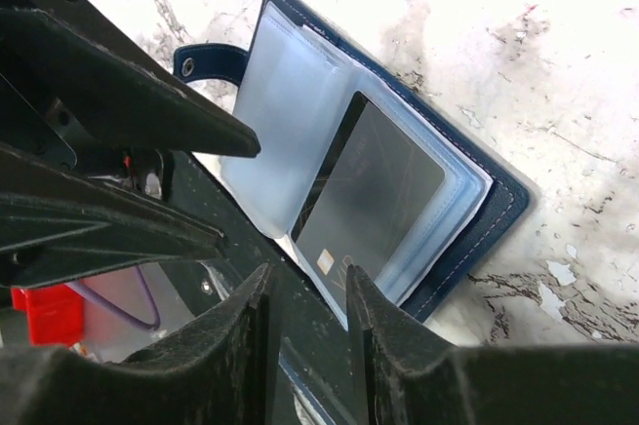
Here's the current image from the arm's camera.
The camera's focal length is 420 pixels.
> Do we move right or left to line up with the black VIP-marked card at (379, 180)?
Right.
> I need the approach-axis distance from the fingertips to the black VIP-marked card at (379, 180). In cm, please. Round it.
Approx. 4 centimetres.
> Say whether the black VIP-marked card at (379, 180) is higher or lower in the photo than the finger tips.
Higher.
